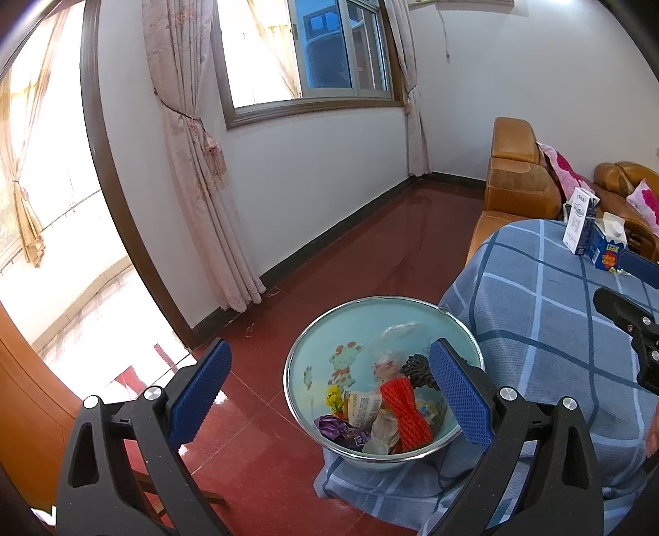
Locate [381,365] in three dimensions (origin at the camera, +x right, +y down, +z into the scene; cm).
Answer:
(7.4, 13.7, 34.6)

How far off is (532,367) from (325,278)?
125.4 centimetres

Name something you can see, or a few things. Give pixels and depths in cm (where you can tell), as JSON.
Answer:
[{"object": "trash bucket", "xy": [313, 363], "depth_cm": 32.4}, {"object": "printed paper scrap", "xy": [362, 410], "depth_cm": 31.3}, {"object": "crumpled clear bag", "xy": [391, 346]}, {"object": "red floor", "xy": [370, 256], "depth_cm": 155.6}, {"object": "red foam net", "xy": [405, 417]}, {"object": "black net", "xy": [416, 369]}]

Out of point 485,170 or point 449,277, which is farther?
point 485,170

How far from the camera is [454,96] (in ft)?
6.043

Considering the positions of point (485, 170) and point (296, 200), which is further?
point (485, 170)

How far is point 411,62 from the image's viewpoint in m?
1.717

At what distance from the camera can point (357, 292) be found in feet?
4.267

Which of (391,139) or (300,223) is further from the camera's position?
(391,139)

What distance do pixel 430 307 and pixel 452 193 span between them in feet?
7.853

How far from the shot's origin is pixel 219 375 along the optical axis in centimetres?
9.5

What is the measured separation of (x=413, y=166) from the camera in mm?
2357

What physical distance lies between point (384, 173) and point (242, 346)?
1770mm

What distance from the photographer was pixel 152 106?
1.947ft

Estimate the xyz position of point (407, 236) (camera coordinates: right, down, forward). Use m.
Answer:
(0.542, -0.245, 1.711)

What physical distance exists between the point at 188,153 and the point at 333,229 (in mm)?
1115

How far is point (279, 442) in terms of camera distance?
0.712 m

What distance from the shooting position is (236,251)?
97.9 centimetres
